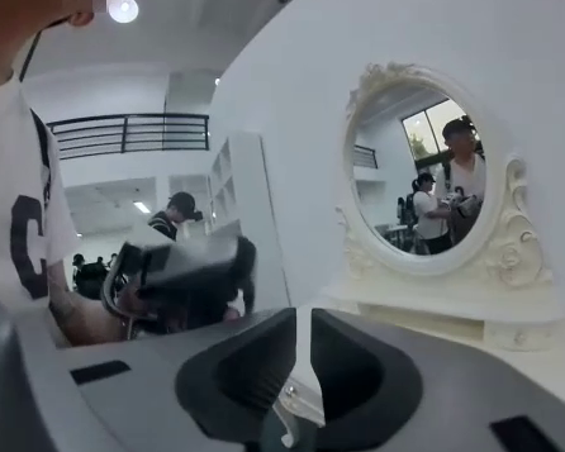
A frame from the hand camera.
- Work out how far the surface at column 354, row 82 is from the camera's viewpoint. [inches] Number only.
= 23.0
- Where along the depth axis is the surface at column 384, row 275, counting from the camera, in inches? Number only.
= 24.1
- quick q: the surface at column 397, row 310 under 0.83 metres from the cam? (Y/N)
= Y
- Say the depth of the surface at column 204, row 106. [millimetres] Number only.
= 3204
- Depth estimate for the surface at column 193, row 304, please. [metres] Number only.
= 0.137
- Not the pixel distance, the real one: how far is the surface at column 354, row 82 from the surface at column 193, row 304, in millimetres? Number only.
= 825
